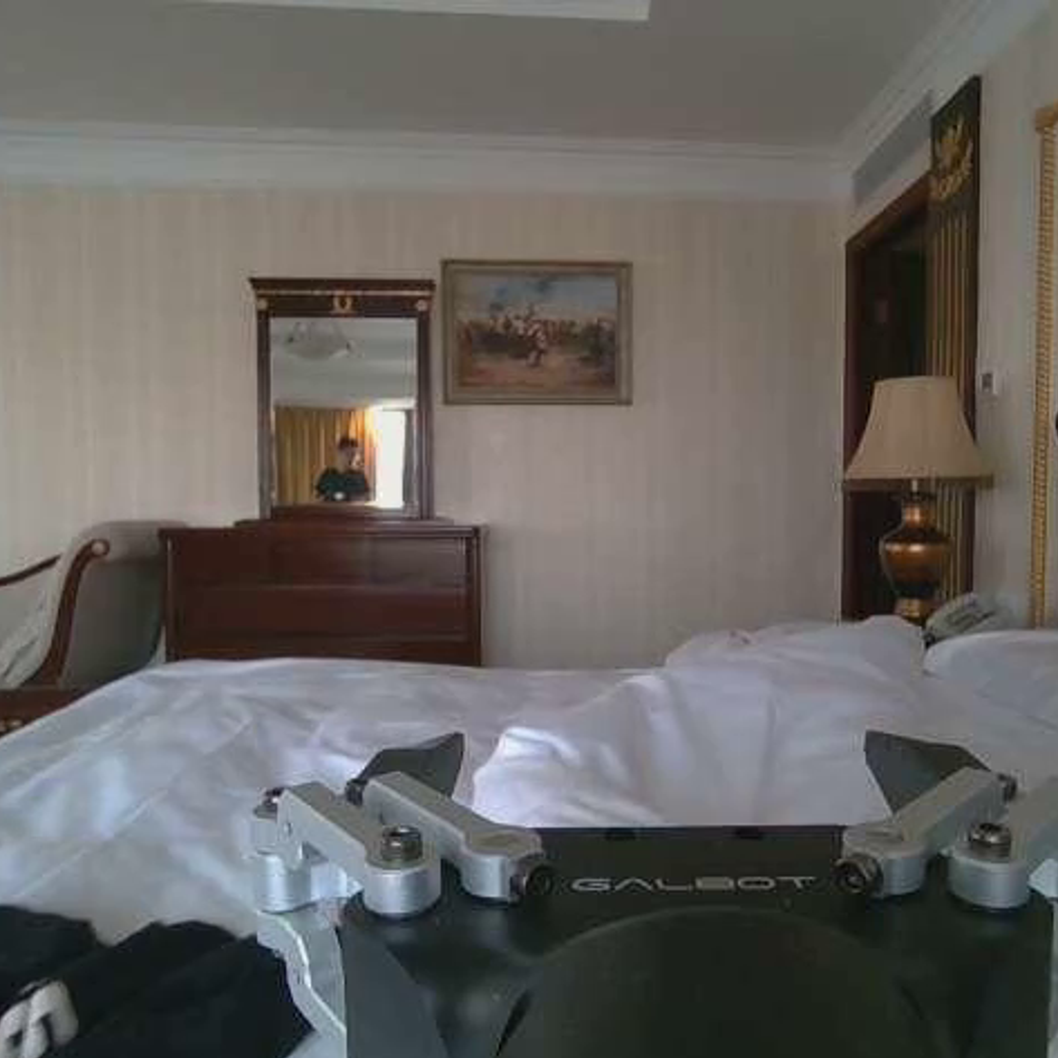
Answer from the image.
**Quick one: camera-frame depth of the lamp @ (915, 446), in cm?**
Approximately 248.0 cm.

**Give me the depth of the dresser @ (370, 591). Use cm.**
Approximately 326.7 cm.

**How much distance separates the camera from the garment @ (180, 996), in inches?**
Approximately 21.1 in.

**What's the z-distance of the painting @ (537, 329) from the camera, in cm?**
Approximately 373.7 cm.

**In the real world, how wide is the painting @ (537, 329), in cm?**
Approximately 78.4 cm.

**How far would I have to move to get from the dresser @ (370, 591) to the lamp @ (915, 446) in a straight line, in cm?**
Approximately 197.6 cm.

